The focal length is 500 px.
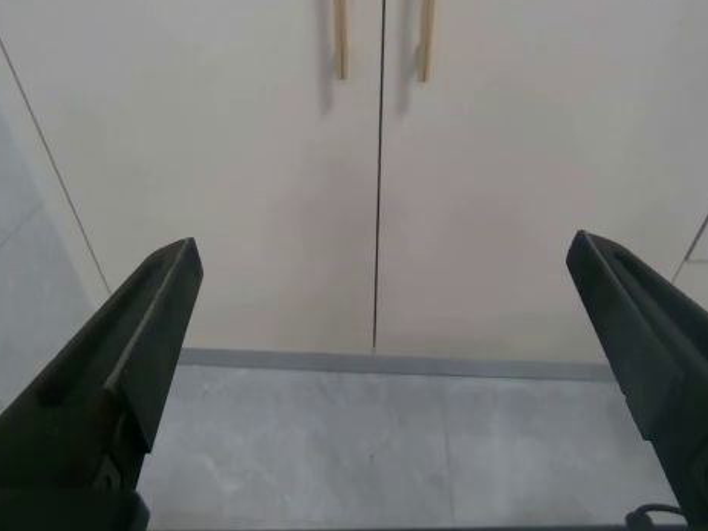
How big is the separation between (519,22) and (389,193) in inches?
9.19

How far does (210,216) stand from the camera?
658mm

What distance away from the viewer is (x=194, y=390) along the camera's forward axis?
2.931 ft

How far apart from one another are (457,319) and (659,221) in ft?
0.975

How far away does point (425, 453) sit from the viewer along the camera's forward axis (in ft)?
2.635

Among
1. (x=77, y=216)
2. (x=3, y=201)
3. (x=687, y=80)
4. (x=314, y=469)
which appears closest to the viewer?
(x=687, y=80)

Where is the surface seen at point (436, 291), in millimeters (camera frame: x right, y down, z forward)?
(118, 38, 724)

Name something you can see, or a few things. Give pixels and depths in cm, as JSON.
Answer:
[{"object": "double cabinet doors", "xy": [375, 176], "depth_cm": 61.0}]

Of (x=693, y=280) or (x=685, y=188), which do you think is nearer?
(x=685, y=188)

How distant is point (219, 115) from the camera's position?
570 mm

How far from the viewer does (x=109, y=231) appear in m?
0.683

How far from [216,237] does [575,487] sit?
65.6 cm

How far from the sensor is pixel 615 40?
0.495 metres

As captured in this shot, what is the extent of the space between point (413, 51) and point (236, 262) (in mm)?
371

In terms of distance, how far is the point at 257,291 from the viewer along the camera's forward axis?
2.429ft

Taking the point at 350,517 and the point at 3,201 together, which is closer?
the point at 3,201

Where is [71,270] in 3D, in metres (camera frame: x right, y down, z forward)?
(-0.416, 0.007, 0.718)

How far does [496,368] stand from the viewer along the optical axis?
2.947 feet
